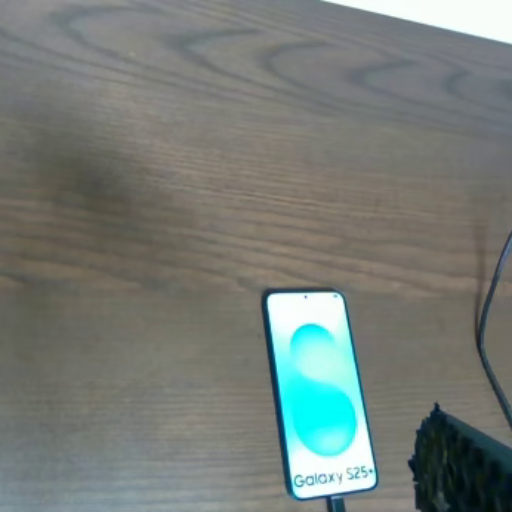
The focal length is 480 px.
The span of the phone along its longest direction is 15.7 cm.
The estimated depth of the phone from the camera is 36.0 cm.
